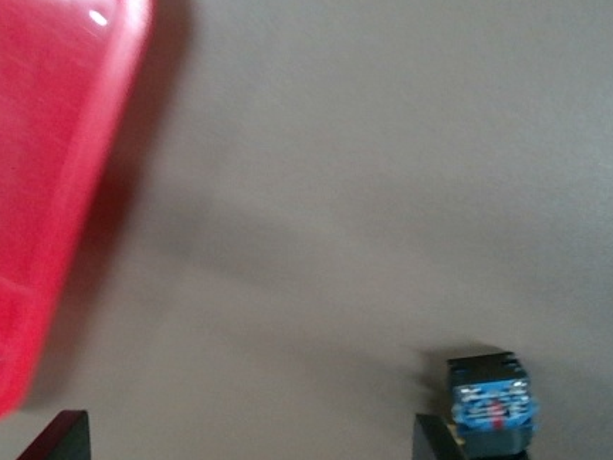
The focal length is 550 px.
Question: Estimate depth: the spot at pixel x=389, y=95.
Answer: approx. 253 mm

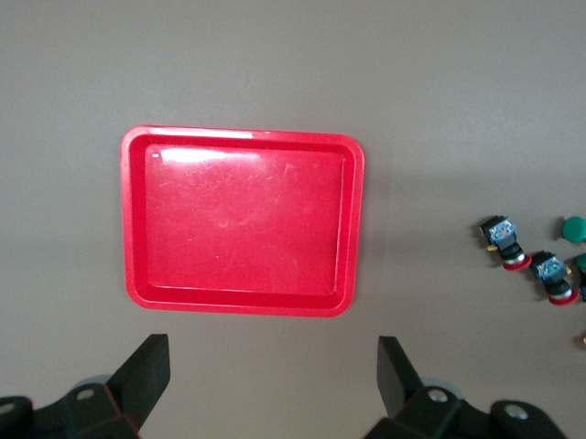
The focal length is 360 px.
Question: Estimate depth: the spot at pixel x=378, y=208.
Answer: approx. 526 mm

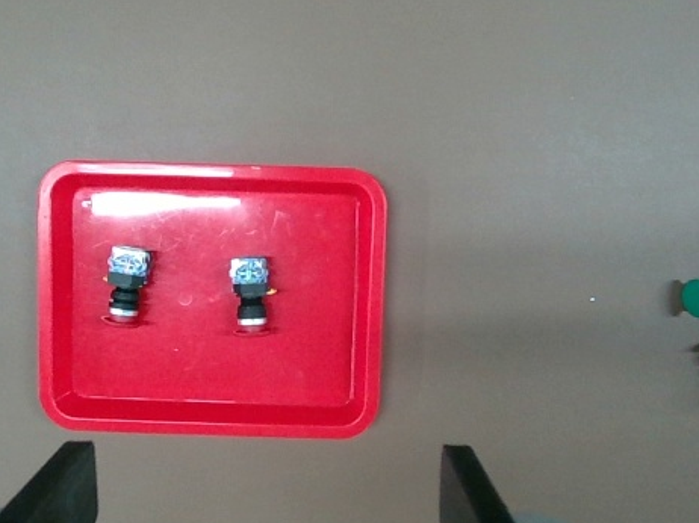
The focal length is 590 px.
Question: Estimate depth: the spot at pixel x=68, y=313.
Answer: approx. 568 mm

